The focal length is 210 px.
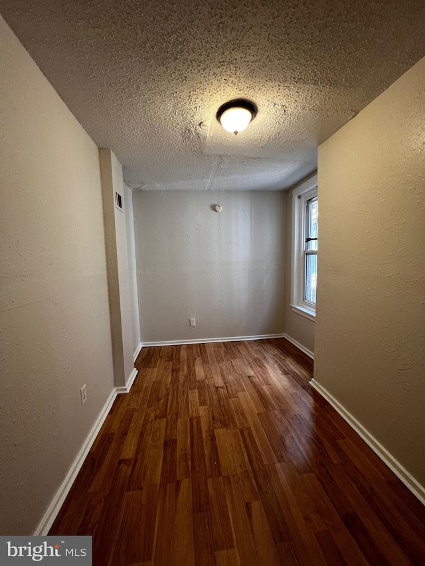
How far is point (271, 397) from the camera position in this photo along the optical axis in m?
1.96

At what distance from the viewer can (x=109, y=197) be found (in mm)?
1893

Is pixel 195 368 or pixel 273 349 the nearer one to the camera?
pixel 195 368

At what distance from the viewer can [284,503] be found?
1.10m

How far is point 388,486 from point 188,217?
10.3ft

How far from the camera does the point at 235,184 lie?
283 centimetres

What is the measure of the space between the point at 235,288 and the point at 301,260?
3.45ft

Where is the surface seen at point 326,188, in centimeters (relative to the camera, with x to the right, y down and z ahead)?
(99, -82, 181)

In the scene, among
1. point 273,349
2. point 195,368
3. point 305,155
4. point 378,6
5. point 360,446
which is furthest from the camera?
point 273,349

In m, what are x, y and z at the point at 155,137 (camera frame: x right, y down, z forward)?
(-0.46, -1.18, 1.69)

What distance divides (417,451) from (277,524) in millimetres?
858

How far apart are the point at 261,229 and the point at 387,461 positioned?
9.04 ft

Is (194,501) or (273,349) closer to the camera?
(194,501)

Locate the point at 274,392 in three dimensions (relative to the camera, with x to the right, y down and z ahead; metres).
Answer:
(0.60, 1.07, 2.03)

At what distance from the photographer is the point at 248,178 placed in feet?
8.69

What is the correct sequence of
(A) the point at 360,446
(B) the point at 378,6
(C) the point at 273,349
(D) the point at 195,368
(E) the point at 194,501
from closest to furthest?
(B) the point at 378,6 → (E) the point at 194,501 → (A) the point at 360,446 → (D) the point at 195,368 → (C) the point at 273,349

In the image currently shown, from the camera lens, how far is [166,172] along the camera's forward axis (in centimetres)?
240

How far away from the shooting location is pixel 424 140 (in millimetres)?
1068

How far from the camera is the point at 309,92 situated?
1.25 m

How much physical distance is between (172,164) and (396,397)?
2.65m

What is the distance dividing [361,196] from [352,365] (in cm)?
125

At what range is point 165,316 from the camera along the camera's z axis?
3.18 meters

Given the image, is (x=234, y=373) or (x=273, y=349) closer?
(x=234, y=373)
